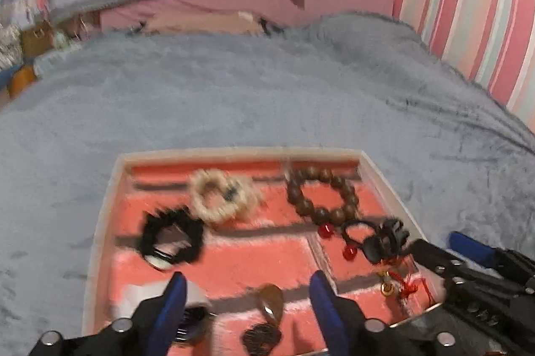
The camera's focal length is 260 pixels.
[request] Check whether the width of the black scrunchie at (156, 223) is under 10 centimeters. (yes/no)
[reply] yes
[request] Camera distance of the black scrunchie at (156, 223) (centimetres)?
[reply] approx. 24 centimeters
